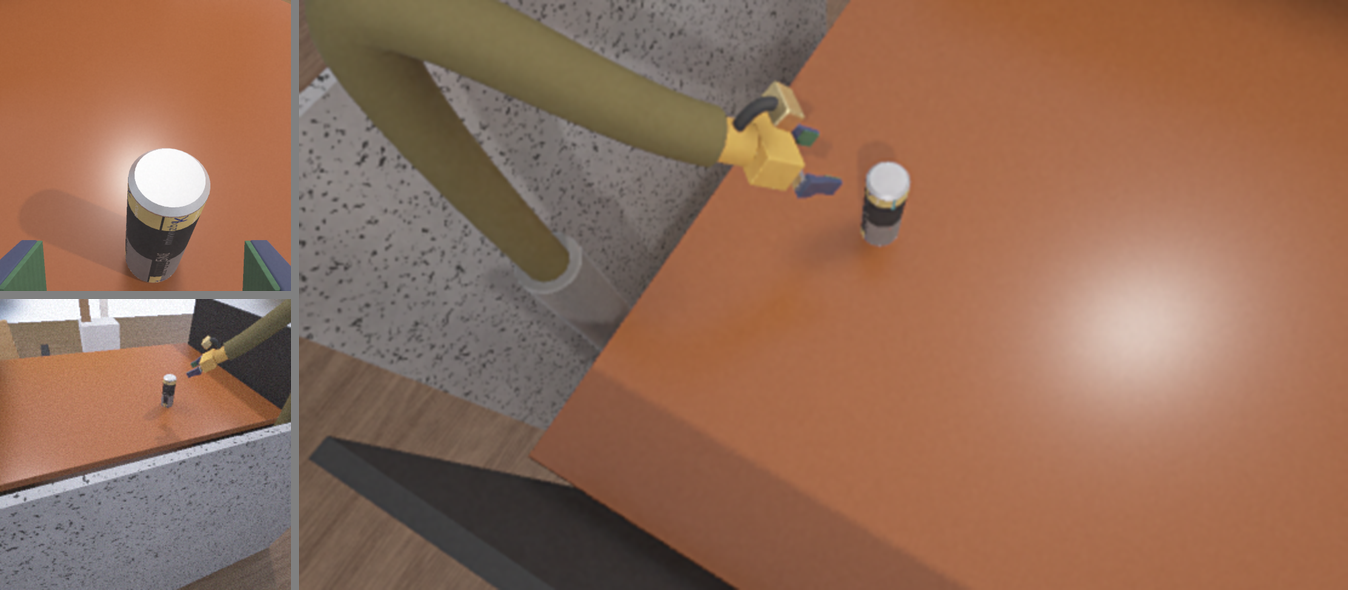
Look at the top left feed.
farther from lens, pixel (159,11) or the can near (162,211):
pixel (159,11)
pixel (255,130) vs pixel (108,237) closest:
pixel (108,237)
depth to pixel (81,116) (centimetres):
40
pixel (24,209) distance to camera (centimetres):
30
